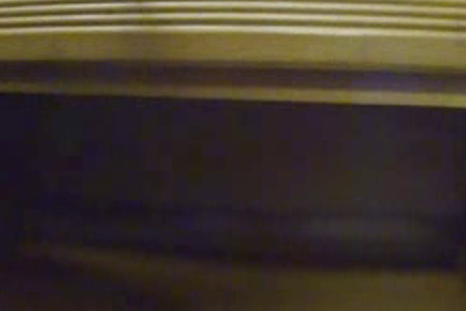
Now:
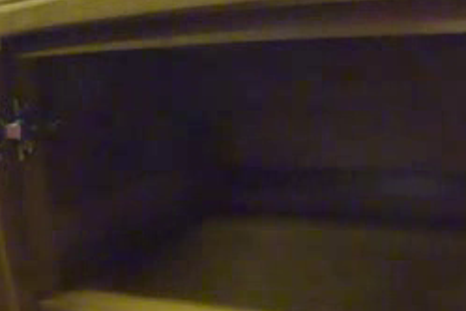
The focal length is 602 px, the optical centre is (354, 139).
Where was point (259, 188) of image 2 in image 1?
[66, 217]
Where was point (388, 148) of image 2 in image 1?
[184, 185]
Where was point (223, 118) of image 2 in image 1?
[36, 149]
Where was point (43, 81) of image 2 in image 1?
out of view
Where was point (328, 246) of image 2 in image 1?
[122, 275]
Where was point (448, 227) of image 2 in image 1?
[235, 260]
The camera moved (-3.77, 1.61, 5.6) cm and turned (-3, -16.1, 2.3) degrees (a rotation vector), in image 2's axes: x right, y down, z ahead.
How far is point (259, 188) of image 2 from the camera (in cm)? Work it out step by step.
Match in image 1: (66, 217)
Lens distortion: too large to triangulate
Depth: about 71.1 cm
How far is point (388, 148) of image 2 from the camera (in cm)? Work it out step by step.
Match in image 1: (184, 185)
Lens distortion: too large to triangulate
Depth: about 66.2 cm
